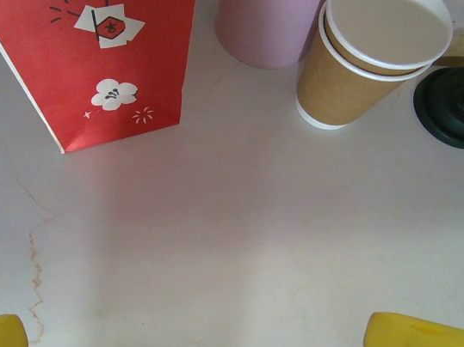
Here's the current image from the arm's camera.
Query: If the gripper stays where it is, which is farther from its fingertips, the black lid or the red-printed paper bag located at 99,64?
Result: the black lid
Query: In the photo, is the black lid further right or further left than the lidless tan paper cup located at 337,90?
Result: right
Query: In the camera frame, which vertical direction should the end effector take to move away from the lidless tan paper cup: up or down?
Result: down
